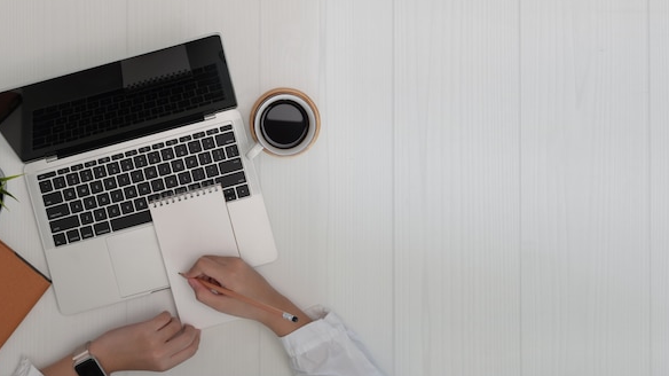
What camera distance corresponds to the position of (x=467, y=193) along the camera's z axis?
92 cm

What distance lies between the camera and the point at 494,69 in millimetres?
922

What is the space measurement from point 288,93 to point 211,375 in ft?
1.46

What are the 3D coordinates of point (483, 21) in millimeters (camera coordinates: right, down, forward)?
(236, -263, 922)

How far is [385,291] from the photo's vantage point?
0.91 meters

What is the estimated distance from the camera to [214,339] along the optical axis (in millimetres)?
896

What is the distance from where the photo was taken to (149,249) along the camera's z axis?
88cm

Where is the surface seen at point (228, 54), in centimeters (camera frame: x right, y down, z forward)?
(-16, -21, 90)

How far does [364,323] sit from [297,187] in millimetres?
235

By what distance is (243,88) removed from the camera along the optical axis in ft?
2.95

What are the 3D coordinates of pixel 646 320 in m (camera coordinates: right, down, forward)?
(0.49, 0.21, 0.93)

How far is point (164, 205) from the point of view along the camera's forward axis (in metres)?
0.87

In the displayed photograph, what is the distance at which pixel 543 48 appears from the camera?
927mm

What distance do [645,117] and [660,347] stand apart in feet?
1.20

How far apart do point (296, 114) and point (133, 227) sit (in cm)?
30

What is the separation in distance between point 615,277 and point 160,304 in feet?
2.34

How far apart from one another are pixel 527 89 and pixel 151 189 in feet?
1.97

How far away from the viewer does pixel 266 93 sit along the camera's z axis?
0.89 m
